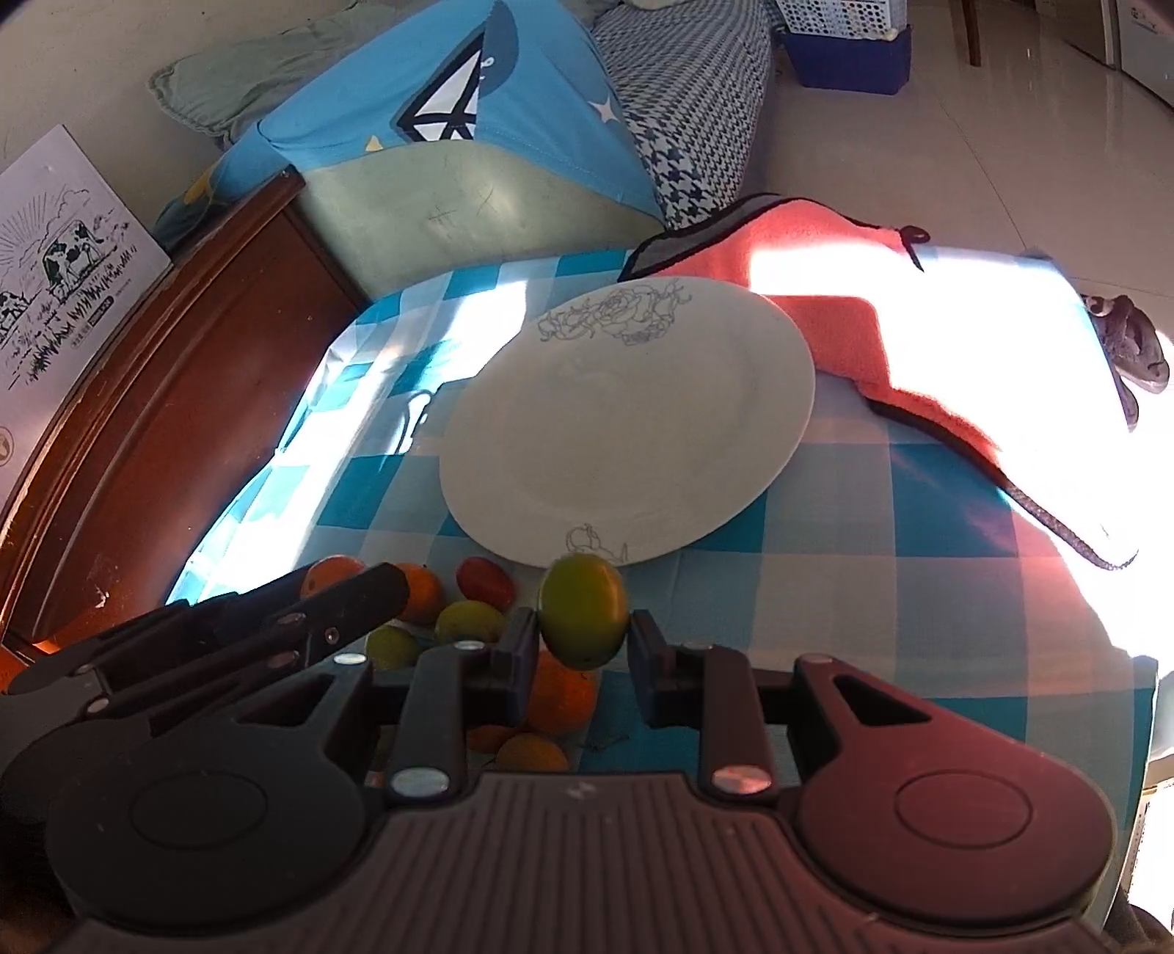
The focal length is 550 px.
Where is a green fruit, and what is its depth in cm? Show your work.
Pixel: (580, 594)
Edges: (582, 553), (582, 670)
Apparent size = 670 - 553 = 117 px
True size: about 3.1 cm
Distance = focal length * true size / apparent size = 550 * 3.1 / 117 = 14.6 cm
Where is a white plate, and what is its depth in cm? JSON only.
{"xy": [642, 412], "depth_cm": 28.0}
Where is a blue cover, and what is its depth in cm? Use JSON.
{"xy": [511, 74], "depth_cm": 29.1}
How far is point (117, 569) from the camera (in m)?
0.30
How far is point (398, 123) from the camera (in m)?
0.34
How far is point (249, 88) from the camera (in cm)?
49.5
